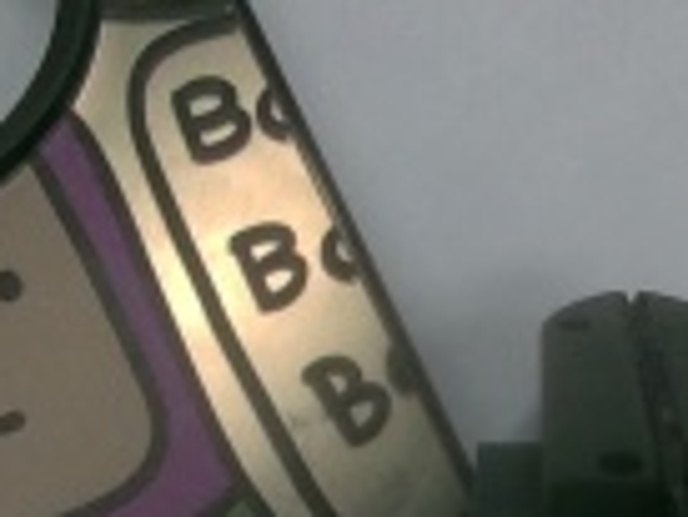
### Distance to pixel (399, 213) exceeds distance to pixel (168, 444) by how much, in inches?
Roughly 1.0 inches.

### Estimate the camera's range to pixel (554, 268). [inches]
Roughly 4.7 inches.

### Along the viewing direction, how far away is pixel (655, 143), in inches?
Roughly 5.0 inches.

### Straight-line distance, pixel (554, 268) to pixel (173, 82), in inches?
Roughly 1.7 inches.

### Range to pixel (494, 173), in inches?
Roughly 4.8 inches.

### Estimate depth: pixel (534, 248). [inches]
Roughly 4.7 inches.

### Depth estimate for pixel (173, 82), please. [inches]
Roughly 4.2 inches.

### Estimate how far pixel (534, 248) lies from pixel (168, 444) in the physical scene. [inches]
Roughly 1.9 inches.

